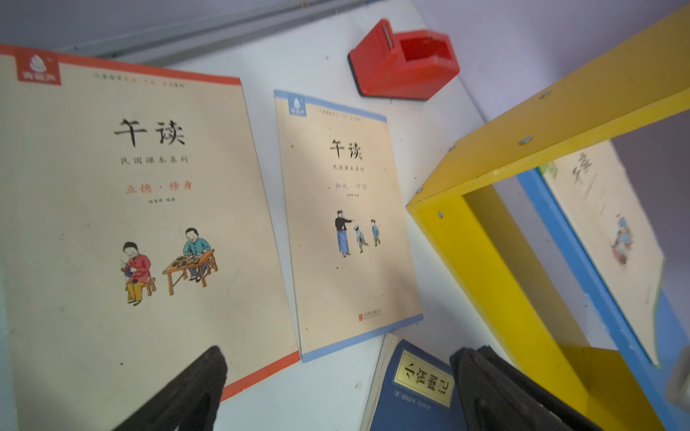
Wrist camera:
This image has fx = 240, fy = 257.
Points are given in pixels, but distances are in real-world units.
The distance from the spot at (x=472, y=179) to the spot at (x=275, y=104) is 22.5 centimetres.
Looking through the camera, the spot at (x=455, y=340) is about 32.6 centimetres away.
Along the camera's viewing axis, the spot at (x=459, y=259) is 35.4 centimetres out.
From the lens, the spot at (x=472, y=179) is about 25.2 centimetres away.
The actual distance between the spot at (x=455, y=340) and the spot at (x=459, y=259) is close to 10.3 centimetres.
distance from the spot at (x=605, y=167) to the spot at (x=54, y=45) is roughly 54.9 centimetres
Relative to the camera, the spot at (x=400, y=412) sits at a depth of 25.0 centimetres.
